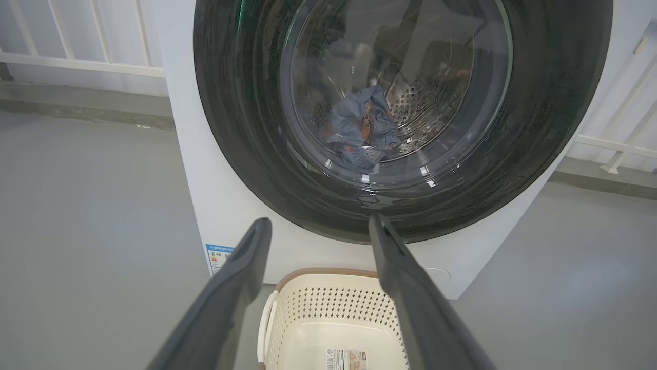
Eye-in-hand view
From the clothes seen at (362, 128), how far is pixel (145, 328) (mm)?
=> About 519mm.
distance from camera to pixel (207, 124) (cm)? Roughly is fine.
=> About 32cm.
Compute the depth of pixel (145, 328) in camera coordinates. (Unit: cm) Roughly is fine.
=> About 43cm.
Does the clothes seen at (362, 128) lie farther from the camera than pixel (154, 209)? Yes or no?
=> No.
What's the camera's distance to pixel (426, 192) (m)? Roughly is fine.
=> About 0.36m.
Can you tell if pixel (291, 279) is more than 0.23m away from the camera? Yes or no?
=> Yes.
